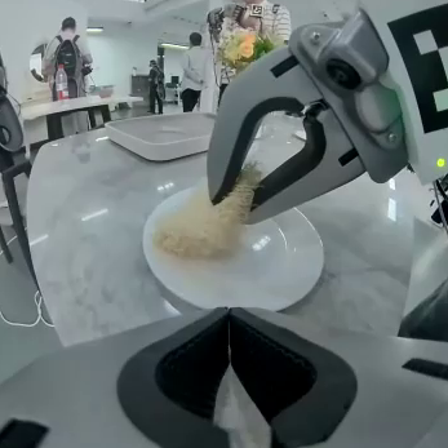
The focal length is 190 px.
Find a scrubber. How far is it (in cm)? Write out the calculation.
Position in the image: (198, 230)
Opposite edges: (159, 250), (251, 204)
Size in pixels = √((251 - 159)² + (250 - 204)²) = 103 px
Actual size ≈ 7.7 cm
Depth = focal length · actual size / size in pixels = 190 · 7.7 / 103 = 14.2 cm
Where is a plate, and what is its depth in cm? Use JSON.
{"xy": [264, 266], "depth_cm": 14.6}
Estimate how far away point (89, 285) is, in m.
0.115
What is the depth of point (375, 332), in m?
0.109
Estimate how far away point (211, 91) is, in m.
2.376
